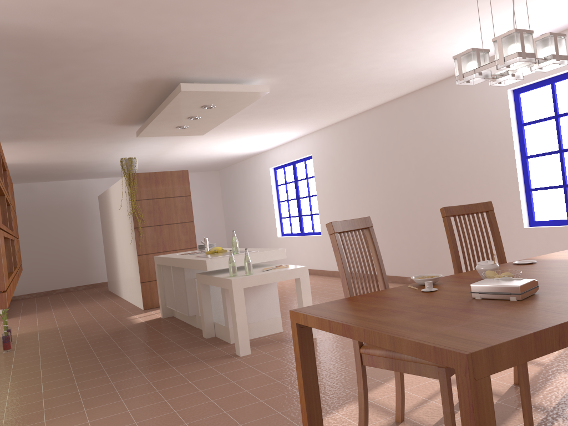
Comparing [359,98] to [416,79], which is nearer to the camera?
[416,79]

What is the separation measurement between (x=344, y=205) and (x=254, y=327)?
3.66 meters

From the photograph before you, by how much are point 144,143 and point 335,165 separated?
3.05 meters

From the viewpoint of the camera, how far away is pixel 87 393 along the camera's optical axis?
358cm

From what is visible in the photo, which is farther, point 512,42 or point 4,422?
point 4,422

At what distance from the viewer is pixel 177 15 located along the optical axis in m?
3.22

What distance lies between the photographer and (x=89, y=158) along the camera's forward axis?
8438 mm

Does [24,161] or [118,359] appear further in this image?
[24,161]

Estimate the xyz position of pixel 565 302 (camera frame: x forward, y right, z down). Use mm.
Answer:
(1550, 887, 282)

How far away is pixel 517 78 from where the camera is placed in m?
2.10

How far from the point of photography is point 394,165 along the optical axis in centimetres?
672

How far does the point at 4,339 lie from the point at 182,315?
6.27 feet

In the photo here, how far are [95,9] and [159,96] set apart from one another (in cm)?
209

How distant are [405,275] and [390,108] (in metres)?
2.28

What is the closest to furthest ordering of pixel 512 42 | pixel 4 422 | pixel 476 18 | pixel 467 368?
pixel 467 368 → pixel 512 42 → pixel 4 422 → pixel 476 18

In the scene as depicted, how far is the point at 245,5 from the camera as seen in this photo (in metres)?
3.19

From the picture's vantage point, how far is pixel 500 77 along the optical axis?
2.11 metres

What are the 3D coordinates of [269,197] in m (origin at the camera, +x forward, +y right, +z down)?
(10.29, -0.31, -0.32)

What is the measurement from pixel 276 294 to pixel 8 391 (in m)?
2.37

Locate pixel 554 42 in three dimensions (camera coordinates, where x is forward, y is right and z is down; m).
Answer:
(1.91, 1.05, -0.66)

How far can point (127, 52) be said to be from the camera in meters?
3.76

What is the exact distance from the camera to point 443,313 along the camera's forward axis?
1.60m

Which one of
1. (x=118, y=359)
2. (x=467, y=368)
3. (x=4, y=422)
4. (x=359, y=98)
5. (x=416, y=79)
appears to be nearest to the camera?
(x=467, y=368)
